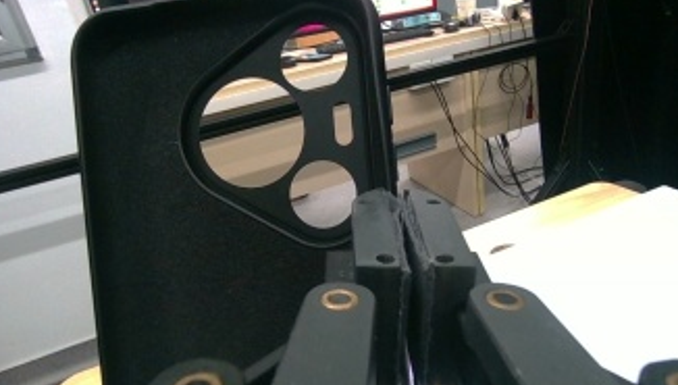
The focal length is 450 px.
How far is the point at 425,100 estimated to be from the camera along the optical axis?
5.340 ft

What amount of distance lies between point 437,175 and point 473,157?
0.999 feet

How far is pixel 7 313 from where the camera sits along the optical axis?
134.5cm

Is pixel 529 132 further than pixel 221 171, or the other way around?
pixel 529 132

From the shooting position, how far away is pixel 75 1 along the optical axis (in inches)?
52.14

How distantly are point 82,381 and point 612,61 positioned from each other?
5.142ft

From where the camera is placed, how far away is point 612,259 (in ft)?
1.625

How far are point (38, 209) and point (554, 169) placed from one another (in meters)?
1.639

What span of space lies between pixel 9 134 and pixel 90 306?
1.860 feet

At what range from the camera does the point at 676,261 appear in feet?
1.542

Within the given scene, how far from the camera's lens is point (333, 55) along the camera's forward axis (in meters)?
1.613

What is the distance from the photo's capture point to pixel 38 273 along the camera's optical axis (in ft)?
4.399

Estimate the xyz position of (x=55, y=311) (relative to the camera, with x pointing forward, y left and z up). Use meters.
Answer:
(1.391, 0.869, -0.364)

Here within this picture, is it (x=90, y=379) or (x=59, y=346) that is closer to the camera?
(x=90, y=379)

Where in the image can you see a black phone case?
(219,221)

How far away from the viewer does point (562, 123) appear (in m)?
1.495

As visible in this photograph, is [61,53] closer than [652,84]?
Yes

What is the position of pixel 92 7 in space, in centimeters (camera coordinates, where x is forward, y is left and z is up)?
(154.8, 83.1, 62.5)
